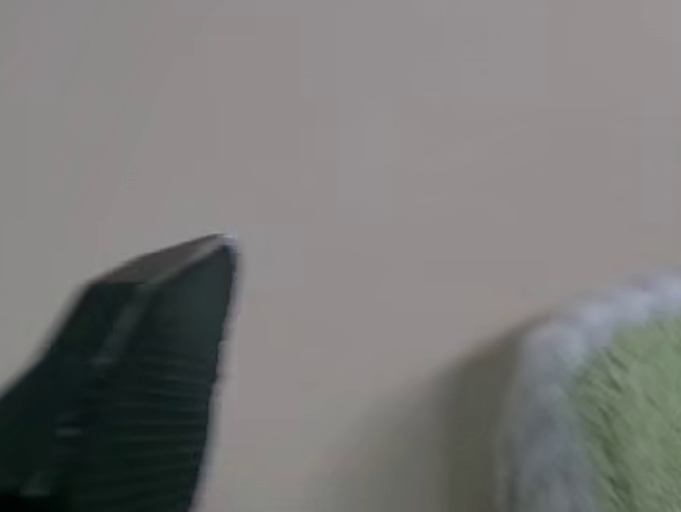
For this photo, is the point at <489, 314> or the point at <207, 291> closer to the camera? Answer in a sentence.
Between the point at <489, 314> and the point at <207, 291>, the one closer to the camera is the point at <207, 291>.
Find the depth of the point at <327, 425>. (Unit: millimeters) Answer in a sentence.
Relative to the camera, the point at <327, 425> sits at a depth of 133 mm.
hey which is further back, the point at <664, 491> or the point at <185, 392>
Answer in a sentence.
Comparing the point at <185, 392> and the point at <664, 491>, the more distant object is the point at <664, 491>.
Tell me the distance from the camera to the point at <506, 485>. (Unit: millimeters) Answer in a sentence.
The camera sees the point at <506, 485> at a depth of 124 mm.
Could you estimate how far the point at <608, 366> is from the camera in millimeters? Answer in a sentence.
The point at <608, 366> has a depth from the camera of 137 mm.
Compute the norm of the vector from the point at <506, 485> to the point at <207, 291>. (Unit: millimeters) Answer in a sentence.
The actual distance between the point at <506, 485> and the point at <207, 291> is close to 61 mm.
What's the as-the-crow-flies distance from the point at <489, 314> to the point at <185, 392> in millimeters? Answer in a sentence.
The estimated distance from the point at <185, 392> to the point at <489, 314> is 78 mm.
